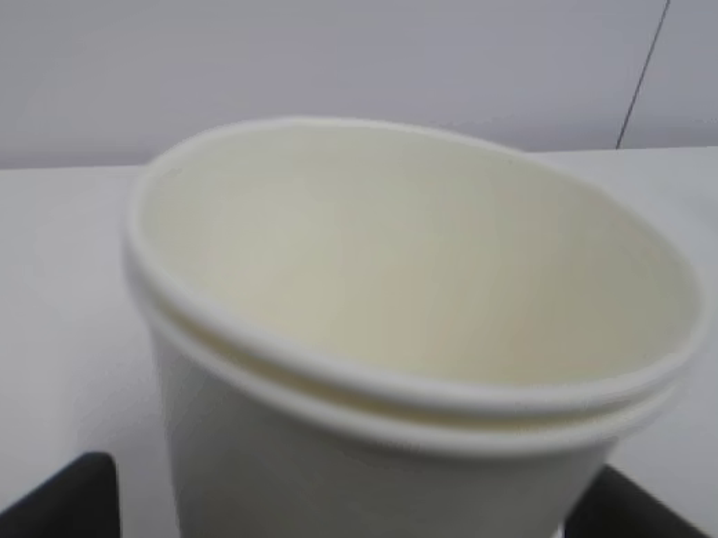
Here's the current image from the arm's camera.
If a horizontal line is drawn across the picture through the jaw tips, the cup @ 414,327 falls above it.
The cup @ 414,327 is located 3.1 centimeters from the end effector's fingertips.
